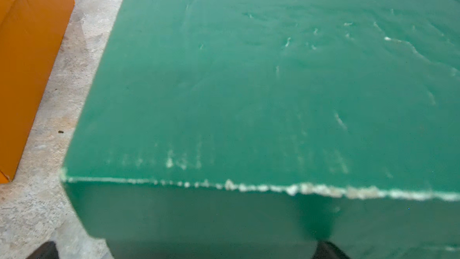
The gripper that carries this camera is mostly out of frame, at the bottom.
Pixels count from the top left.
The gripper should point straight at the green shoebox @ (x=322, y=35). How far must it move in each in-plane direction, in cm? Digits only. Count right and down as positive.
Answer:
5.7, -6.2
